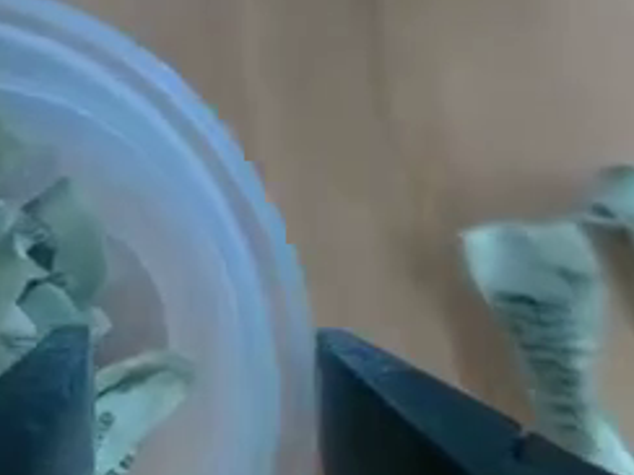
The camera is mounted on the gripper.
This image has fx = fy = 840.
What is the depth value of point (474,432)?
a. 40 millimetres
b. 57 millimetres
c. 80 millimetres
c. 80 millimetres
Measure how far point (474,432) and point (362,146) are from each other.
a. 119 millimetres
b. 260 millimetres
a. 119 millimetres
Depth estimate for point (554,3), please.
a. 128 millimetres
b. 314 millimetres
c. 200 millimetres
c. 200 millimetres
What distance separates point (318,99) from the camera?
a. 193 millimetres
b. 98 millimetres
c. 379 millimetres
d. 745 millimetres
a. 193 millimetres
Is distance camera to point (461,125) smaller than 300 millimetres?
a. Yes
b. No
a. Yes
